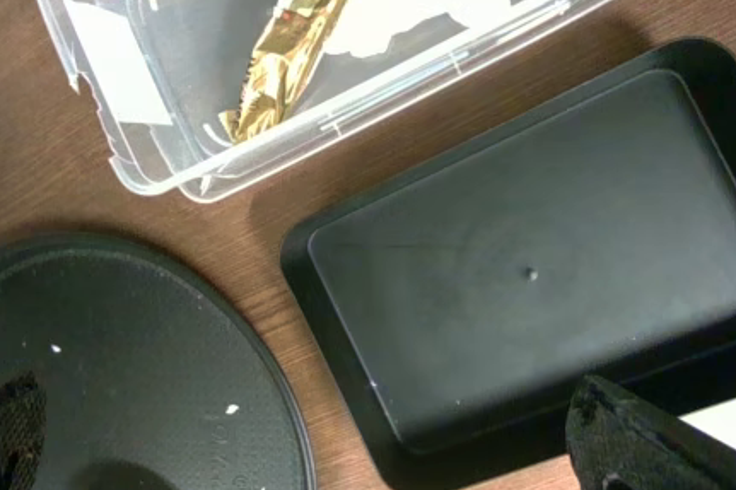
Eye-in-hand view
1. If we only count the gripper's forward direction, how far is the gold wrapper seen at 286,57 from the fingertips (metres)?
0.269 m
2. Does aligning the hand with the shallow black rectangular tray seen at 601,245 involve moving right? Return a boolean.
True
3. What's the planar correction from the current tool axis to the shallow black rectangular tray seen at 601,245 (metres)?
Right by 0.180 m, then down by 0.093 m
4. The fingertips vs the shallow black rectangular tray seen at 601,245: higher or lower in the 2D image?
Lower
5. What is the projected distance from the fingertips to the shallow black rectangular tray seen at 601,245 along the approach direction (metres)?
0.222 m
